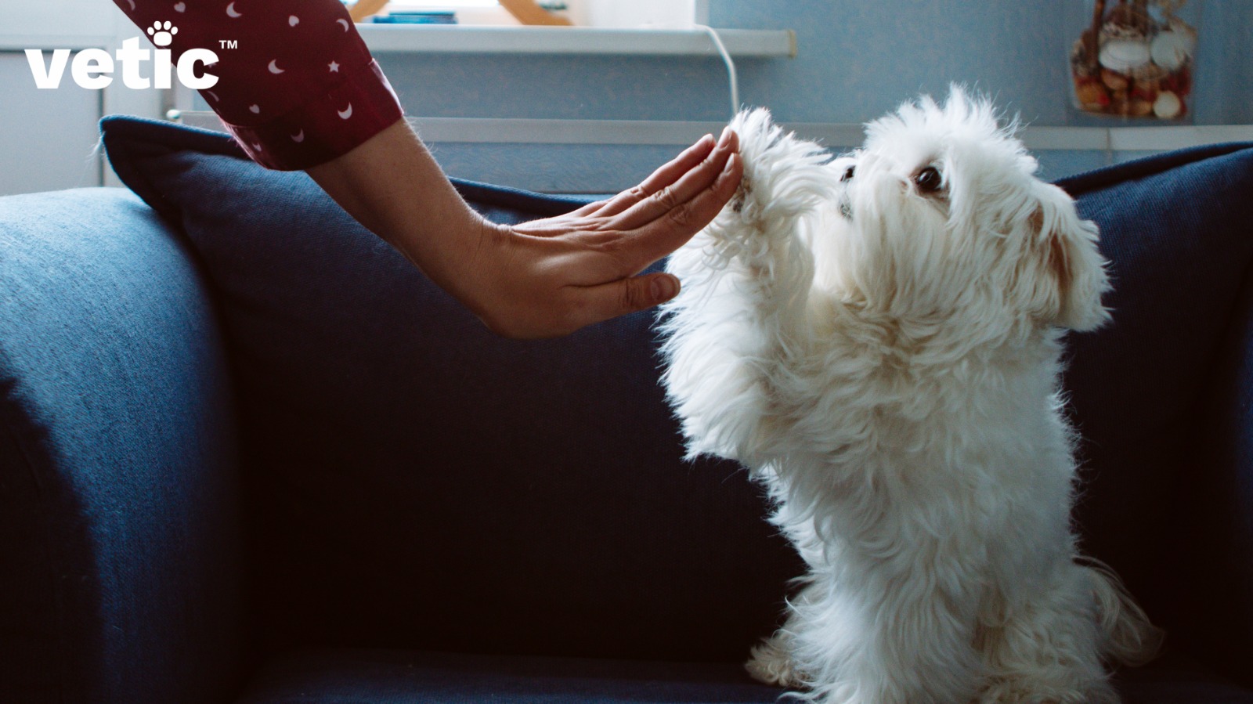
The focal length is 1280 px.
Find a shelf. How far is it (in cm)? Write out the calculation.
Pixel: (575, 39)
Edges: (361, 35), (793, 43)
Span in the image = √((793 - 361)² + (43 - 35)²) = 432 px
Actual span ≈ 51.4 cm
Distance = focal length · actual span / span in the image = 1280 · 51.4 / 432 = 152.3 cm
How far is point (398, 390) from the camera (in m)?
1.17
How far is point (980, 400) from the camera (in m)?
1.01
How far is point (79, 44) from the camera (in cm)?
159.2
